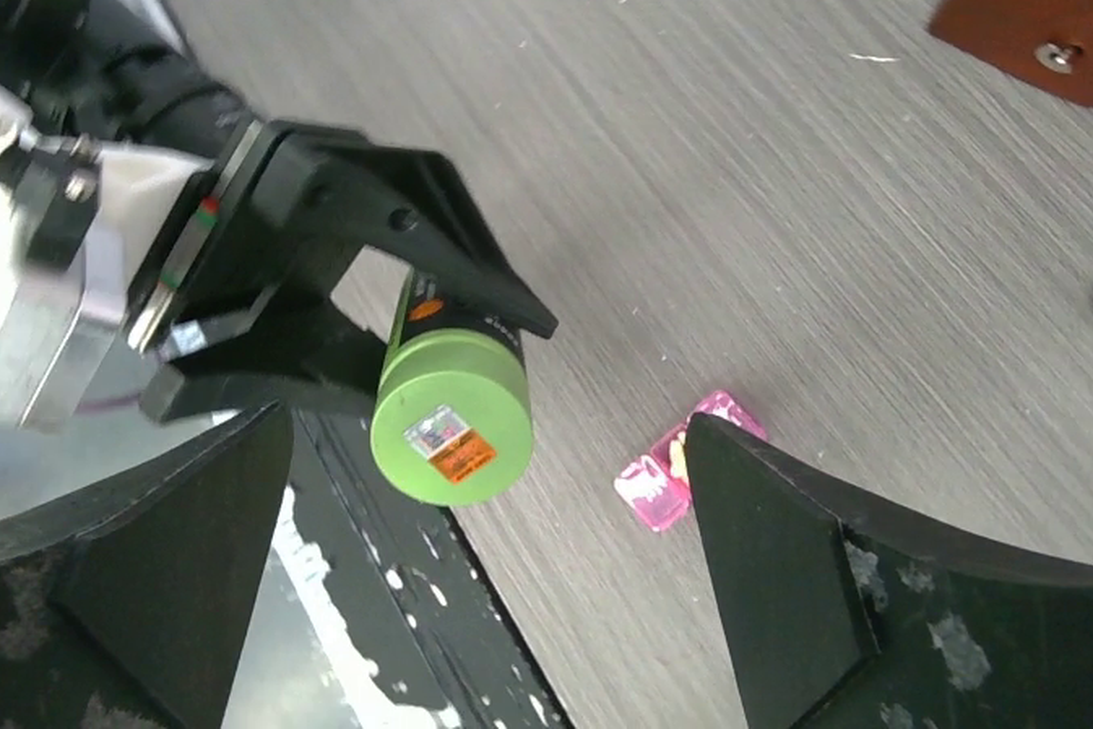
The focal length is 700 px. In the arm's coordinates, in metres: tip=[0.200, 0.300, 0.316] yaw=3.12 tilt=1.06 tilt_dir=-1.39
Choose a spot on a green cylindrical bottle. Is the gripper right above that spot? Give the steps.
Green cylindrical bottle: pixel (450, 435)
Going straight down, the gripper lands at: (655, 436)
Gap right in the picture ≈ -0.031 m
Gap up in the picture ≈ -0.003 m
Picture right, in the arm's axes = (cos(yaw), sin(yaw)) = (cos(3.12), sin(3.12)) = (-1.000, 0.022)
Picture up, in the arm's axes = (-sin(yaw), cos(yaw)) = (-0.022, -1.000)
Move = gap right × picture right + gap up × picture up = -0.031 × (-1.000, 0.022) + (-0.003) × (-0.022, -1.000) = (0.031, 0.002) m
New position = tip + move = (0.200, 0.300) + (0.031, 0.002) = (0.231, 0.302) m
Length of the move = √(0.031² + 0.002²) = 0.031 m
Lined up (within 0.02 m)? 0.031 ≥ 0.02, so no
